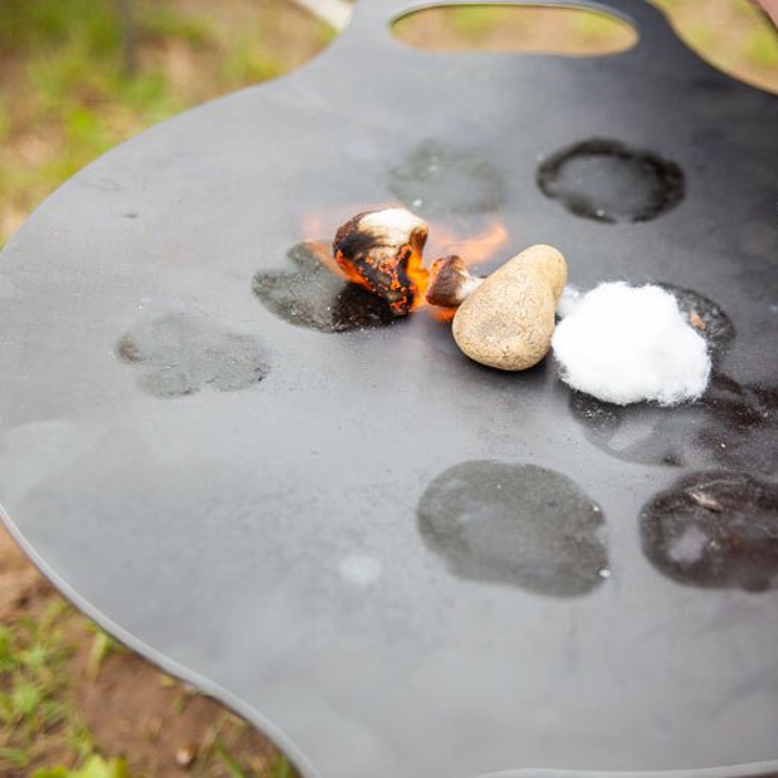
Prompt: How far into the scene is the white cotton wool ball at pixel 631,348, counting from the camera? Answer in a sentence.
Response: I'd say 0.456 meters.

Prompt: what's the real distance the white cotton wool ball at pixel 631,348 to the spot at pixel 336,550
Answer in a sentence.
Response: I'd say 0.113 meters.

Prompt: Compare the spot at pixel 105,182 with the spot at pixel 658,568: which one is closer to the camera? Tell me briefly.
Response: Should be the spot at pixel 658,568.

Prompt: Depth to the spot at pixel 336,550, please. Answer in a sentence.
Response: The camera is 0.410 meters from the spot at pixel 336,550.

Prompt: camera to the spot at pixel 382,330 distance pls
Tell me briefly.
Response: Roughly 0.480 meters from the viewpoint.

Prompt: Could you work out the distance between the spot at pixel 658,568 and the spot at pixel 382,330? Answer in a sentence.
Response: I get 0.128 meters.

